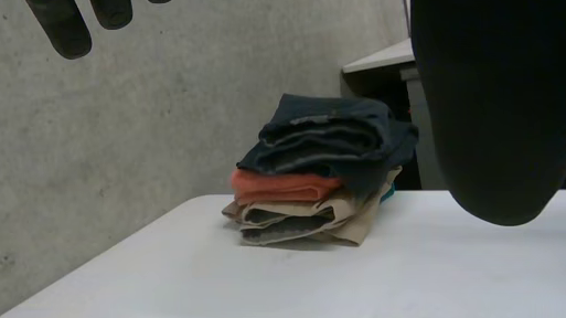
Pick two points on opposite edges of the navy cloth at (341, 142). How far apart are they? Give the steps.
Physical size: about 21.9 cm
Endpoints: (267, 124), (410, 159)
Apparent size = sqrt((410 - 267)^2 + (159 - 124)^2) = 147 px
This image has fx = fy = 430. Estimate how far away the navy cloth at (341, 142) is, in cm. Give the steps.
Distance = focal length * physical size / apparent size = 430 * 21.9 / 147 = 64.1 cm
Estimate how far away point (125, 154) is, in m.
0.88
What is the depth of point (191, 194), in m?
1.03
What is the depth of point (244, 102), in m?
1.22
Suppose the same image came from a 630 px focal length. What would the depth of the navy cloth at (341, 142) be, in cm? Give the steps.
Distance = focal length * physical size / apparent size = 630 * 21.9 / 147 = 93.9 cm
